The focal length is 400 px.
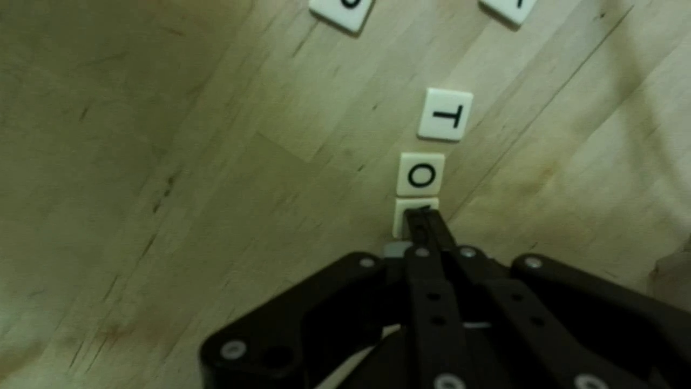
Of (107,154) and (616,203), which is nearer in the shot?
(107,154)

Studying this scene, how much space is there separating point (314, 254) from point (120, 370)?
111mm

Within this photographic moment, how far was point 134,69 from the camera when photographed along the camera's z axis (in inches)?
5.25

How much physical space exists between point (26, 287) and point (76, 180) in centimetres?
5.6

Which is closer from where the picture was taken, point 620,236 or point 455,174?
point 455,174

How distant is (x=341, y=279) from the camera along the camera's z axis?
0.364 feet

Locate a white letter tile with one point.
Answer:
[400, 219]

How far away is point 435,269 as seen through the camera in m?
0.12

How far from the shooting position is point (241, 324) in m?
0.09

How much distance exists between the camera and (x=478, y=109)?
158 mm

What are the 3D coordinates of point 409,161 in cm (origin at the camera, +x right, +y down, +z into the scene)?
(2.5, -1.4, 16.2)

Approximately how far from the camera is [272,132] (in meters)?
0.15

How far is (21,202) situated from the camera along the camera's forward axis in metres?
0.15

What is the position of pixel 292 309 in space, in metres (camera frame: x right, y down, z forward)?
(-0.014, 0.028, 0.099)

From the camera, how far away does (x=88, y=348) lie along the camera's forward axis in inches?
7.11

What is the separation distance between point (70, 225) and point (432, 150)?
0.478 ft

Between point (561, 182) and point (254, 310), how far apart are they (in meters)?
0.15

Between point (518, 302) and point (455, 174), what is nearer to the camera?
point (518, 302)
